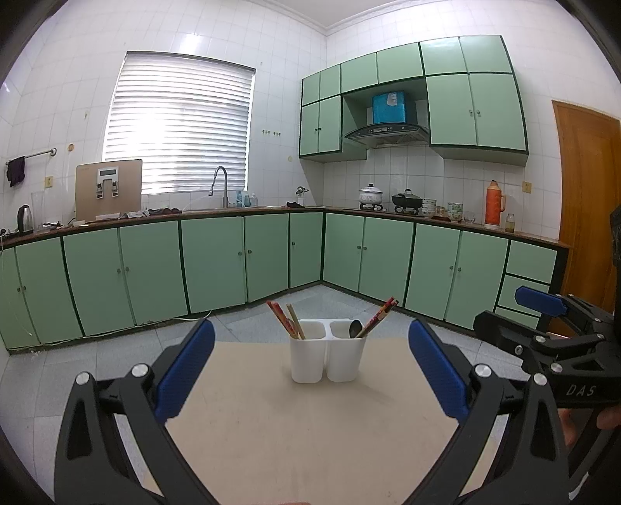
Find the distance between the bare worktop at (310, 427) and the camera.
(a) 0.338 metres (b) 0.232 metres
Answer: (a) 0.338 metres
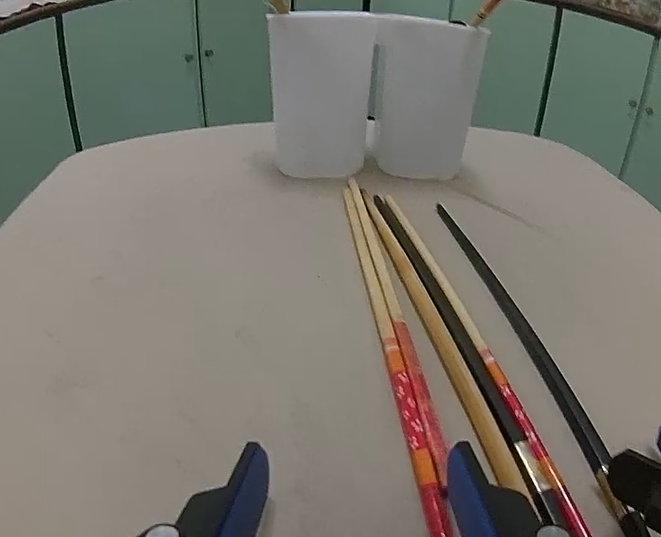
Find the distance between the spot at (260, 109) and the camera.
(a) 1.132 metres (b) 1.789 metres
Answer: (b) 1.789 metres
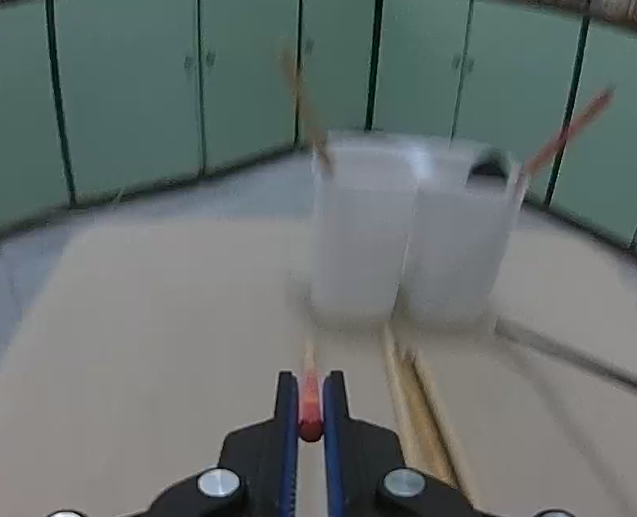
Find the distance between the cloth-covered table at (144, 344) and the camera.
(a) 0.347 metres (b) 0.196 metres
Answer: (a) 0.347 metres
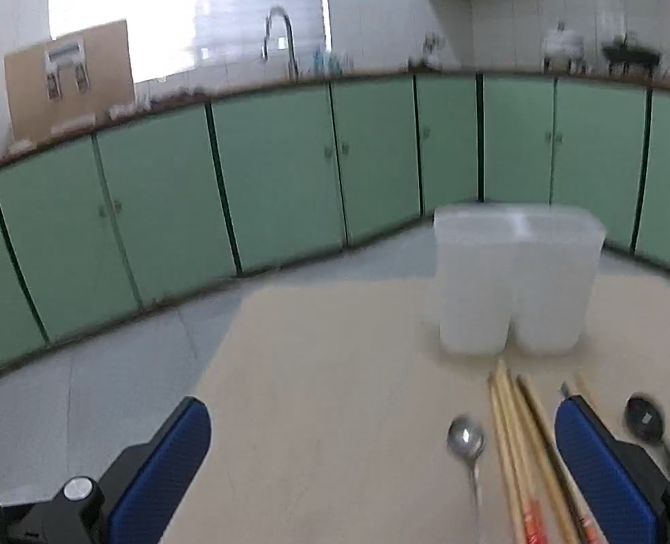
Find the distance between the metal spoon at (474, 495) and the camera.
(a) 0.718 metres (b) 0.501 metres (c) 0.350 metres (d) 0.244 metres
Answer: (d) 0.244 metres
